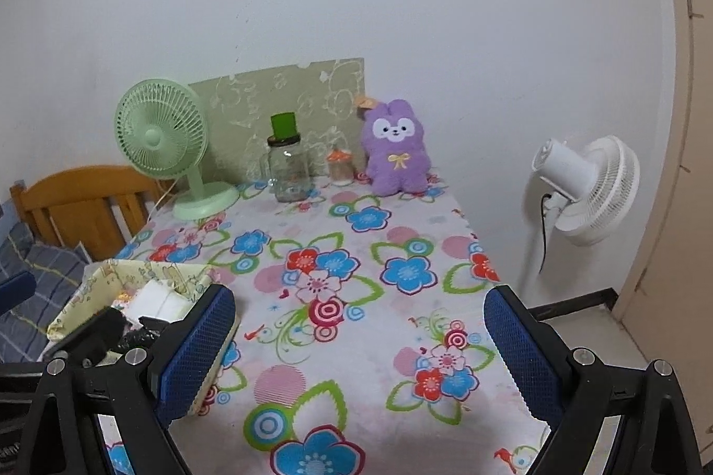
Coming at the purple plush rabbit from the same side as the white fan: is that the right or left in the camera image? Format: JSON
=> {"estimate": "right"}
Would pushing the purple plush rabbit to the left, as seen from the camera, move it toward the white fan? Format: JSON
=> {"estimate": "no"}
